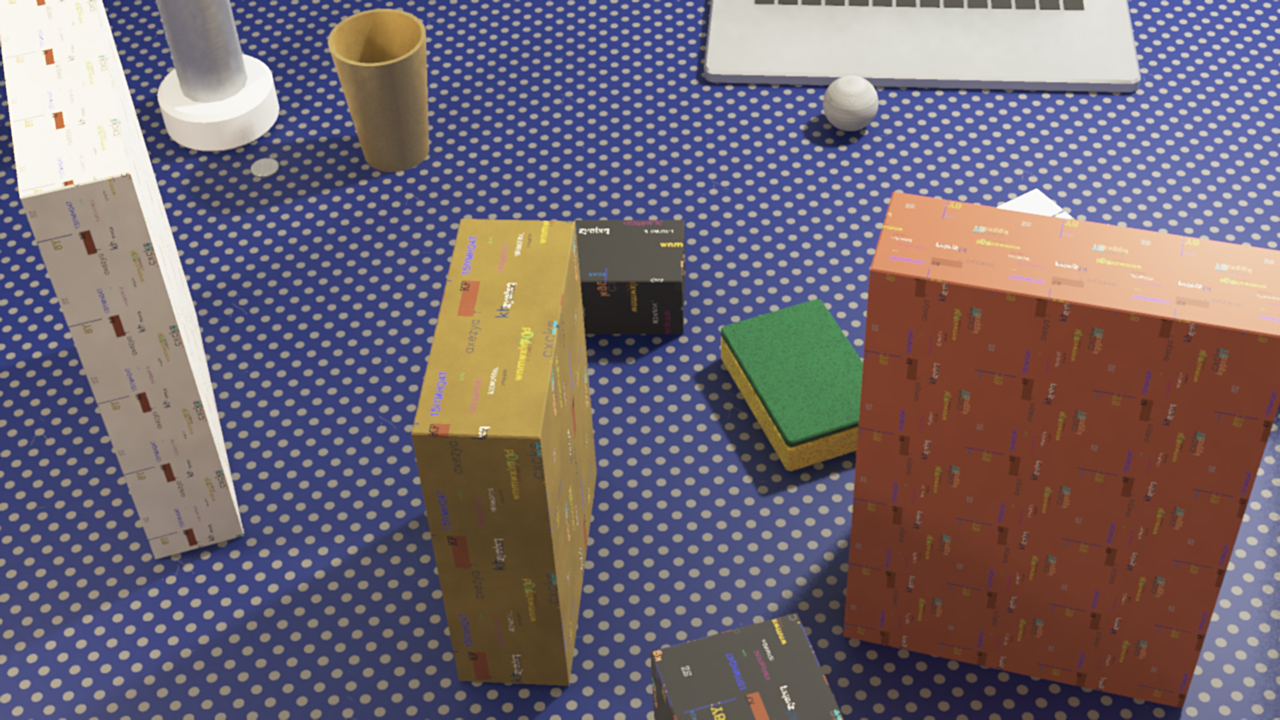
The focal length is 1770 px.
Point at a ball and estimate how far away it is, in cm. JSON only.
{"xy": [850, 103], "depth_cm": 130.8}
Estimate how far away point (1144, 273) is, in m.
0.802
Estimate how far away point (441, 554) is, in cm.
92.0
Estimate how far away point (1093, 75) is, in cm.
135.5
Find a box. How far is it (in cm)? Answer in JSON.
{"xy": [1056, 441], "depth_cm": 85.4}
